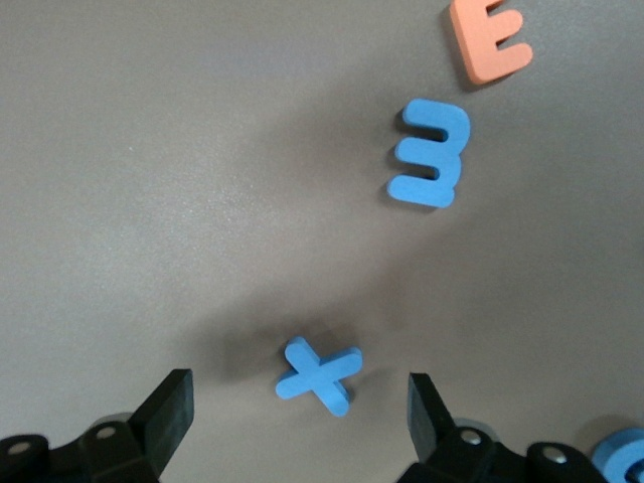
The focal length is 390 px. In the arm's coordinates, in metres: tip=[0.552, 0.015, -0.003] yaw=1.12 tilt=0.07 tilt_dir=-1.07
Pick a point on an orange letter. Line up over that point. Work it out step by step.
Orange letter: at (481, 32)
Where the gripper would land: (300, 393)
Gap right in the image ≈ 0.068 m
Gap up in the image ≈ 0.138 m
Image right, in the arm's axes = (cos(yaw), sin(yaw)) = (cos(1.12), sin(1.12)) = (0.436, 0.900)
Image up, in the arm's axes = (-sin(yaw), cos(yaw)) = (-0.900, 0.436)
Move = gap right × image right + gap up × image up = 0.068 × (0.436, 0.900) + 0.138 × (-0.900, 0.436) = (-0.095, 0.121) m
New position = tip + move = (0.552, 0.015) + (-0.095, 0.121) = (0.457, 0.136) m
Length of the move = √((-0.095)² + 0.121²) = 0.154 m
Lined up to begin with (within 0.02 m)? 0.154 ≥ 0.02, so no
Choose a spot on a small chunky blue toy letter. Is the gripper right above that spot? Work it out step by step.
Small chunky blue toy letter: at (424, 113)
Where the gripper would land: (300, 393)
Gap right in the image ≈ 0.048 m
Gap up in the image ≈ 0.112 m
Image right, in the arm's axes = (cos(yaw), sin(yaw)) = (cos(1.12), sin(1.12)) = (0.436, 0.900)
Image up, in the arm's axes = (-sin(yaw), cos(yaw)) = (-0.900, 0.436)
Move = gap right × image right + gap up × image up = 0.048 × (0.436, 0.900) + 0.112 × (-0.900, 0.436) = (-0.080, 0.092) m
New position = tip + move = (0.552, 0.015) + (-0.080, 0.092) = (0.472, 0.107) m
Length of the move = √((-0.080)² + 0.092²) = 0.122 m
Lined up (within 0.02 m)? 0.122 ≥ 0.02, so no
